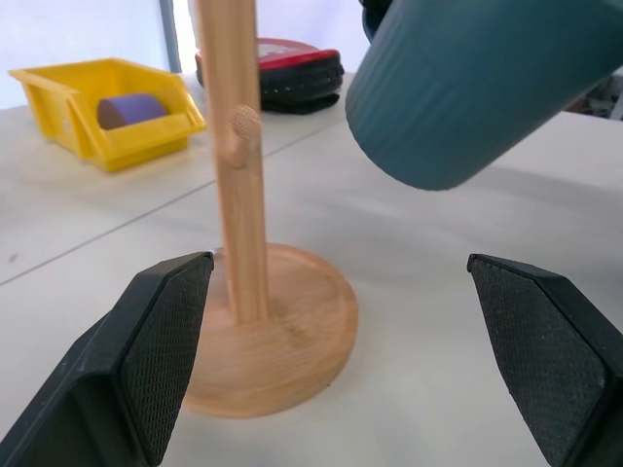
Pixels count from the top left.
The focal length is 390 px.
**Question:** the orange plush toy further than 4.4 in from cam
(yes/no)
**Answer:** I can't see the orange plush toy here.

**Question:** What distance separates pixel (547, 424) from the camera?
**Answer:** 2.7 in

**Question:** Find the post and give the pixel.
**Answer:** (238, 195)

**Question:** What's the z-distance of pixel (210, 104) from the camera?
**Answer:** 6.0 in

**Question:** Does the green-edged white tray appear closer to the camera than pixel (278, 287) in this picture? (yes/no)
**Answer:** This image doesn't seem to have a green-edged white tray in it.

